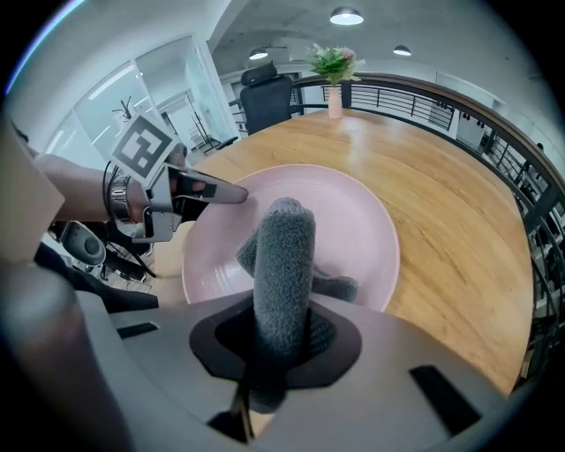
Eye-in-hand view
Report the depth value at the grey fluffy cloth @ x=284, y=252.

6.5 centimeters

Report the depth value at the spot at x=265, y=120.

98.3 centimeters

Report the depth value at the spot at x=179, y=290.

16.1 centimeters

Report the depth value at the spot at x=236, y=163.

35.0 centimeters

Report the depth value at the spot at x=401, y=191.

18.1 centimeters

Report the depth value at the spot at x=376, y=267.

11.6 centimeters

